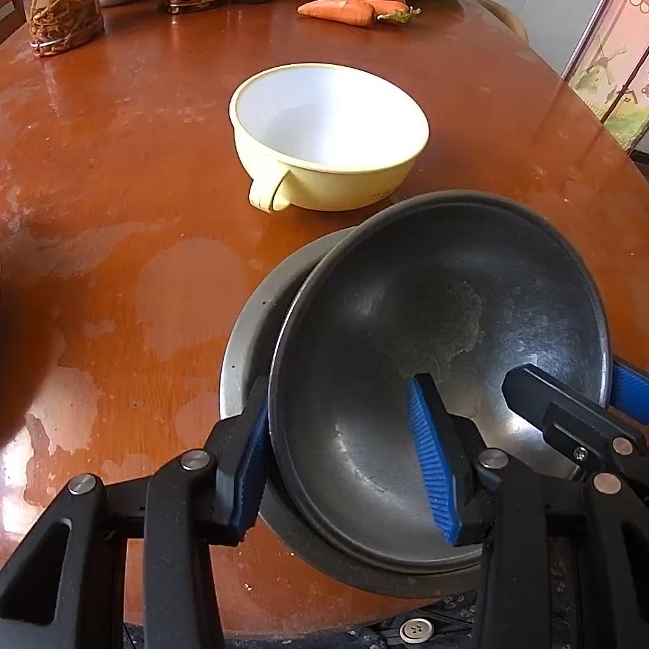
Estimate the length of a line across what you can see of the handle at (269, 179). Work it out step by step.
Physical size ≈ 2.6 cm
Endpoints: (269, 213), (270, 159)
Size in pixels = √((270 − 269)² + (213 − 159)²) = 54 px
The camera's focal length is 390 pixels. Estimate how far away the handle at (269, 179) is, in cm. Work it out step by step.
Depth = focal length × physical size ÷ size in pixels = 390 × 2.6 ÷ 54 = 18.8 cm
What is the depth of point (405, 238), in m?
0.132
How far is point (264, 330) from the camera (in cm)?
13.2
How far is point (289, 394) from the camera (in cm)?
10.7
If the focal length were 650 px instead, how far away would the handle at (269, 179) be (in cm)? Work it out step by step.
Depth = focal length × physical size ÷ size in pixels = 650 × 2.6 ÷ 54 = 31.3 cm
